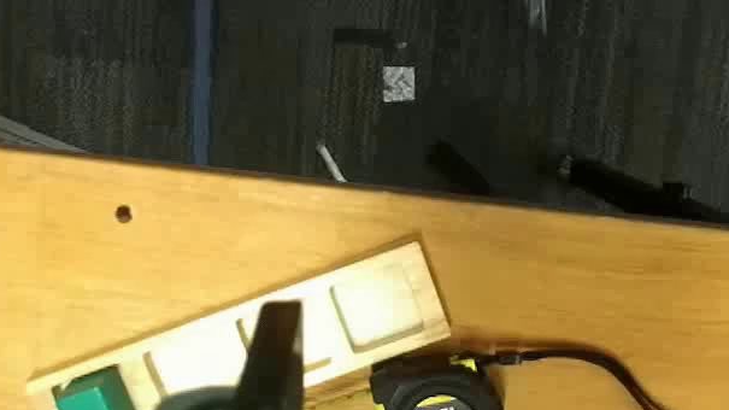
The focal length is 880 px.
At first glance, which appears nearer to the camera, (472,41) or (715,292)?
(715,292)

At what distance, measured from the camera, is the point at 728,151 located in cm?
133.2

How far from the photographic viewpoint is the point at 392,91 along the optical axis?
1.311m

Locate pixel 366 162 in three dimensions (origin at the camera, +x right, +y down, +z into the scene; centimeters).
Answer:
(0.4, -6.4, 133.2)

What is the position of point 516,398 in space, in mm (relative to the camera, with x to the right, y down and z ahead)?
(81, 104, 472)

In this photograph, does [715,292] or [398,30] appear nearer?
[715,292]

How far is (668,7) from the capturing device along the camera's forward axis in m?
1.291

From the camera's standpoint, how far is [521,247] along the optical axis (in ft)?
1.494

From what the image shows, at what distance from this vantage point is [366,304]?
0.453 metres

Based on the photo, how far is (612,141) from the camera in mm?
1327

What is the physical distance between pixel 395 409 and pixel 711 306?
175 millimetres

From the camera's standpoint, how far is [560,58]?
1.303 meters

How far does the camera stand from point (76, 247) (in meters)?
0.452

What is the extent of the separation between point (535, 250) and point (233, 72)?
0.921 m

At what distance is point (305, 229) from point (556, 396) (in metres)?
0.161

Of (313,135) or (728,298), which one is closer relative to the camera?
(728,298)

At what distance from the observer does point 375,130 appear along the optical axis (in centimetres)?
132.3

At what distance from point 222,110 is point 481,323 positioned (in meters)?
0.917

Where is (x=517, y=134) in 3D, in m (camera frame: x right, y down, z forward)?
(0.230, -0.106, 1.325)

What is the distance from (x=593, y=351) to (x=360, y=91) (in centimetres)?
88.9

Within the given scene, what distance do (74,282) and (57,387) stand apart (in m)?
0.054
